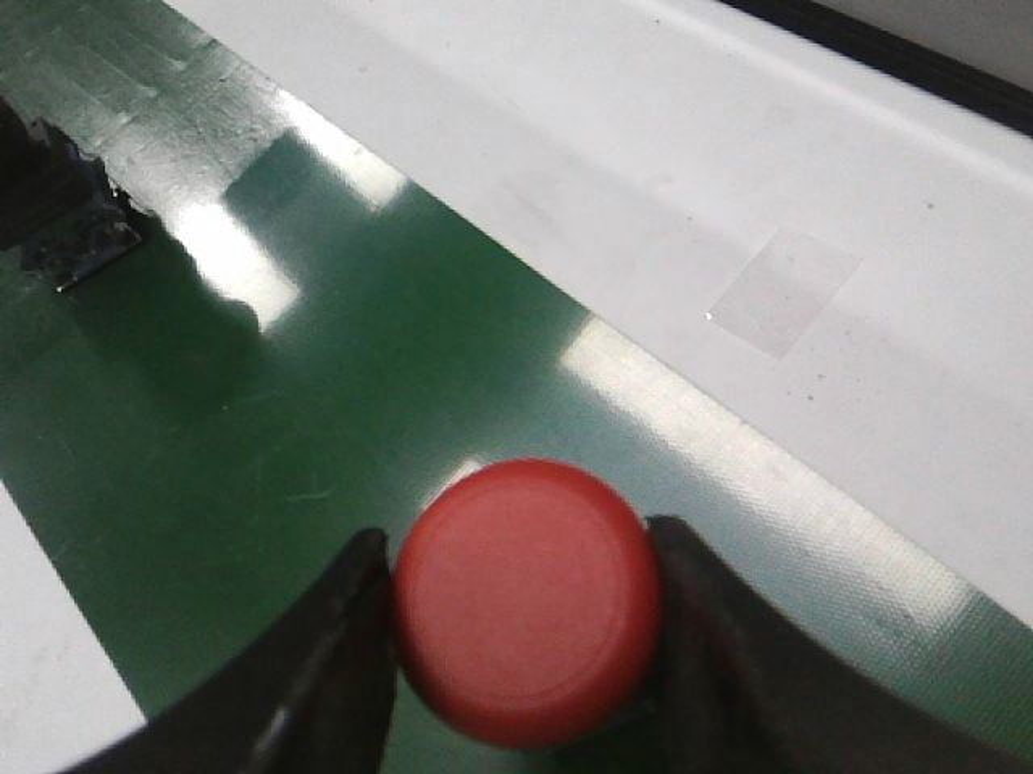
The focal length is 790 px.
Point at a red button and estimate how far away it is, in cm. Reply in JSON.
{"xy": [528, 579], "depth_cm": 10.2}
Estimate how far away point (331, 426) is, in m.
0.215
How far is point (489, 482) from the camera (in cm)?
10.9
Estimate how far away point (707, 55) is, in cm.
33.2
